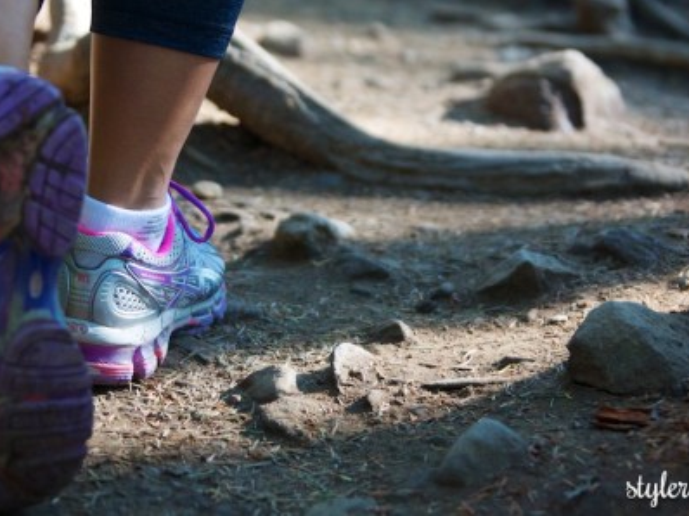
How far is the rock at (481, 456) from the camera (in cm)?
148.6
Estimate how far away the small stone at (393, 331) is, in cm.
202.5
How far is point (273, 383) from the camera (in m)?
1.77
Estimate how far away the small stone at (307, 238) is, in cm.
253.1
